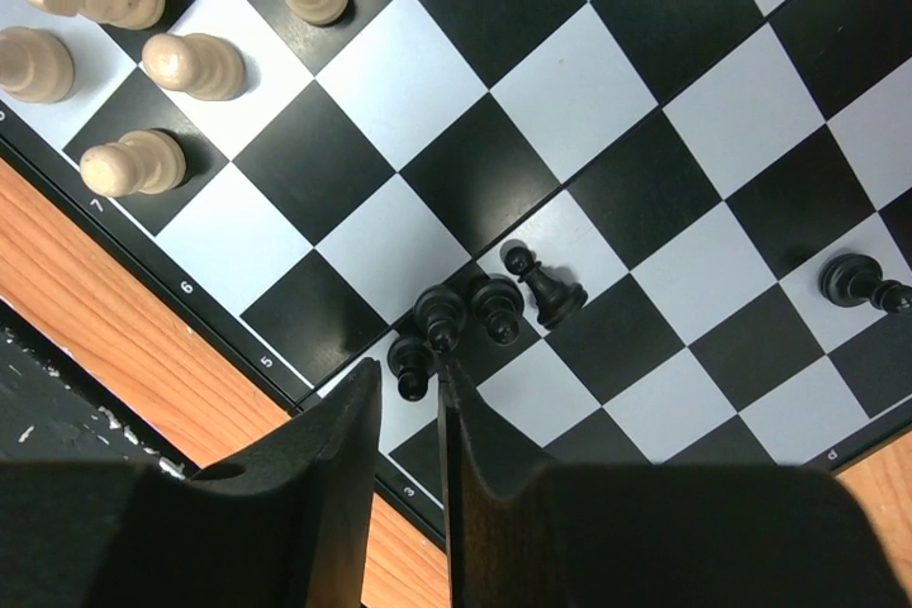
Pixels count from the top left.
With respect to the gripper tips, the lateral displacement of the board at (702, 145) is eight centimetres to the right.
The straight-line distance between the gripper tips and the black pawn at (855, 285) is thirteen centimetres.
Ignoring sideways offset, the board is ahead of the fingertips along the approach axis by four centimetres.
